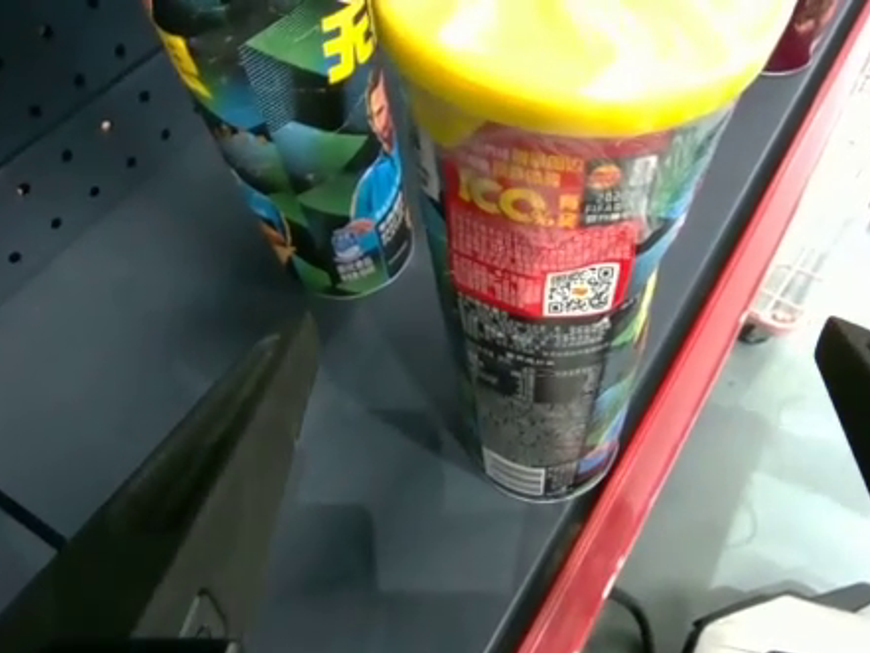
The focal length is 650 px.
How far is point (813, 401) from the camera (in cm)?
137.8
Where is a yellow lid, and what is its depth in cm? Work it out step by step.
Pixel: (571, 68)
Endpoints: (399, 68), (760, 68)
Span in pixels = 760 - 399 = 361 px
Physical span: about 5.7 cm
Distance = focal length * physical span / span in pixels = 650 * 5.7 / 361 = 10.3 cm
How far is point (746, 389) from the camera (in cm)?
138.1
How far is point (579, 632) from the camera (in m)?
0.269
